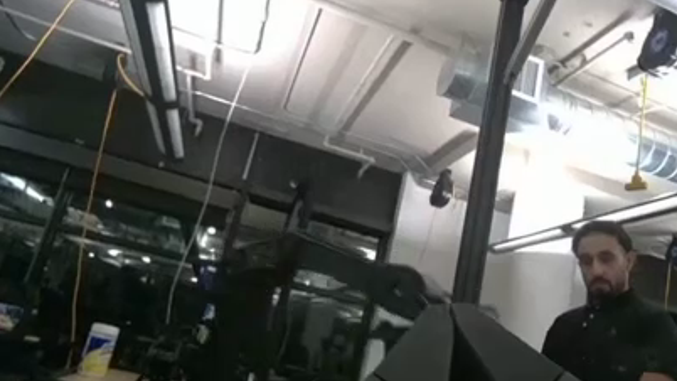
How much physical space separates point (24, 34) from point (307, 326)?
310.9 centimetres

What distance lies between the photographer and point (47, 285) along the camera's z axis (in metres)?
4.120

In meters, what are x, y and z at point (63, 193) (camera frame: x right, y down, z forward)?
(-2.074, 0.028, 4.417)

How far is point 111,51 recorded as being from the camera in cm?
434.6

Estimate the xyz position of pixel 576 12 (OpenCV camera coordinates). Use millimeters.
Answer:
(1183, -883, 2619)

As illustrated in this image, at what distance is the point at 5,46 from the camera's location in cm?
463.5

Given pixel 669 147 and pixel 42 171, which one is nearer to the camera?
pixel 669 147

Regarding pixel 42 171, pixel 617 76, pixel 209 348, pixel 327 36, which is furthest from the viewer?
pixel 42 171

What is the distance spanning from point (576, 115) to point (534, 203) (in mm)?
1221

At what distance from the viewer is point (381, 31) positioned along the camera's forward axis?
124.77 inches

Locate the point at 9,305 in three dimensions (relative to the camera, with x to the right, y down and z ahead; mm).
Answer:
(-2265, 809, 4018)

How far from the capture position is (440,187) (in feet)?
14.862

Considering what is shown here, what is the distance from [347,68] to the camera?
147.16 inches

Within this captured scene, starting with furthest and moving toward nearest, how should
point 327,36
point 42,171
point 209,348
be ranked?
point 42,171 → point 327,36 → point 209,348

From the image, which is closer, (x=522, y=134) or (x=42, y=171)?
(x=522, y=134)

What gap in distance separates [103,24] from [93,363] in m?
2.539

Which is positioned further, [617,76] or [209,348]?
[617,76]

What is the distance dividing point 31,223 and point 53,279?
1.516 feet

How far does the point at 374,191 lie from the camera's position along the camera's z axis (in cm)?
496.1

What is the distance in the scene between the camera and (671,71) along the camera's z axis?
91.54 inches

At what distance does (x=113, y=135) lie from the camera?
4.623 meters

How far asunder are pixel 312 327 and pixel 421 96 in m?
2.132

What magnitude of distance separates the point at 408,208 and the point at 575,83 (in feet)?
6.708
